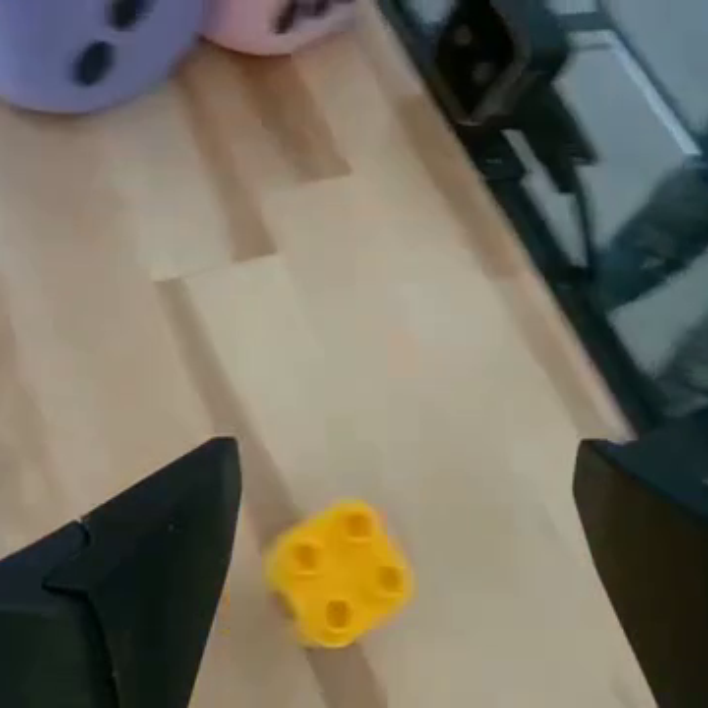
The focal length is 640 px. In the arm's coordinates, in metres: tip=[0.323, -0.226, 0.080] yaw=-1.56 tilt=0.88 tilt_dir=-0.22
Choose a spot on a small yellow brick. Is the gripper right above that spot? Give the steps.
Small yellow brick: at (339, 571)
Where the gripper would land: (334, 551)
Gap right in the image ≈ 0.002 m
Gap up in the image ≈ -0.005 m
Image right, in the arm's axes = (cos(yaw), sin(yaw)) = (cos(-1.56), sin(-1.56)) = (0.011, -1.000)
Image up, in the arm's axes = (-sin(yaw), cos(yaw)) = (1.000, 0.011)
Move = gap right · image right + gap up · image up = 0.002 · (0.011, -1.000) + (-0.005) · (1.000, 0.011) = (-0.005, -0.002) m
Goal = tip + move = (0.323, -0.226) + (-0.005, -0.002) = (0.318, -0.228) m
Distance to move = √((-0.005)² + (-0.002)²) = 0.005 m
Lined up (within 0.02 m)? 0.005 < 0.02, so yes
